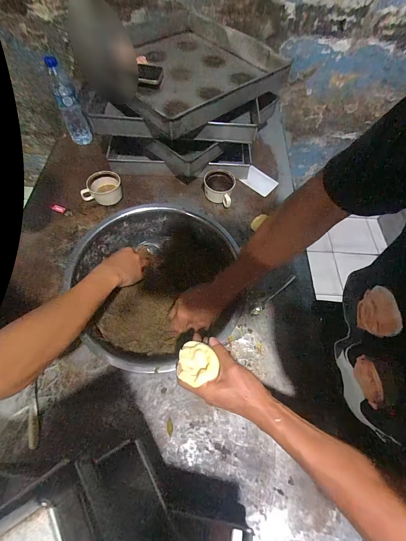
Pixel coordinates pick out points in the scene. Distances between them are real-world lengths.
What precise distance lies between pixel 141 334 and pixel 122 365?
0.115 m

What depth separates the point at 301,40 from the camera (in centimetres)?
92.0

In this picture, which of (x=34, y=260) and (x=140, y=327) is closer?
(x=140, y=327)

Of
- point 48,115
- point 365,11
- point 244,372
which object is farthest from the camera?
point 48,115

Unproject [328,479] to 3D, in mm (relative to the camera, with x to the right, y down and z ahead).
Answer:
(142, 237, 280)

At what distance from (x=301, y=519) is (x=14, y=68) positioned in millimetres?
1714

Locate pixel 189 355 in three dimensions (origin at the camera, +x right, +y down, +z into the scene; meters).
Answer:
(-0.021, 0.133, 0.385)

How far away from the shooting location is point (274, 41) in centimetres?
93.4

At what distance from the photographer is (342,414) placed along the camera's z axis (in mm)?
483

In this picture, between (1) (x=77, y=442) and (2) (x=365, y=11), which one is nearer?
(1) (x=77, y=442)

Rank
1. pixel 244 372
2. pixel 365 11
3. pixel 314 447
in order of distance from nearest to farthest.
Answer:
pixel 314 447 → pixel 244 372 → pixel 365 11

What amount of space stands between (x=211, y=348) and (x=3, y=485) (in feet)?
1.237

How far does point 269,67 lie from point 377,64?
48.4cm

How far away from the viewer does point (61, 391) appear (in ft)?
1.628

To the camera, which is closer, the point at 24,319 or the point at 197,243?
the point at 24,319

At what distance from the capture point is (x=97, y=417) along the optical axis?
1.574 feet

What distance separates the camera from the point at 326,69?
3.257 ft

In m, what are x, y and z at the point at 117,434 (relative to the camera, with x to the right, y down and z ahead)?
(-0.161, 0.310, 0.468)

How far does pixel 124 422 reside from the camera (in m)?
0.479

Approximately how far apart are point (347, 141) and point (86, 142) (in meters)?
1.307

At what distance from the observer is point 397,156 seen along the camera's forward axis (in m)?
0.282

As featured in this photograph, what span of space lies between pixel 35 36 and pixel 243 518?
1.585 metres

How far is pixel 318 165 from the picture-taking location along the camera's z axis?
56.66 inches
